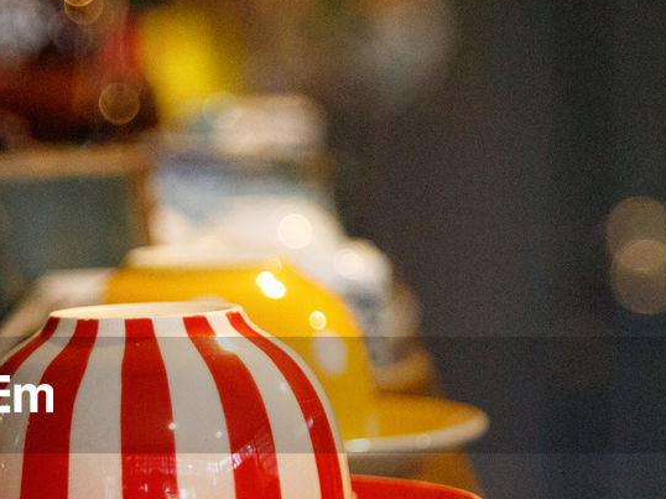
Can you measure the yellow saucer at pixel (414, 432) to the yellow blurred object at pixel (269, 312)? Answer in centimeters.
6.8 centimeters.

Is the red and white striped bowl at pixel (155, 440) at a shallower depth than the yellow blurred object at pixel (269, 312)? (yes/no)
Yes.

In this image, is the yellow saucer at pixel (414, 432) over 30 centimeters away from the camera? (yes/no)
Yes.

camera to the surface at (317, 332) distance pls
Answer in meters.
0.703 meters.

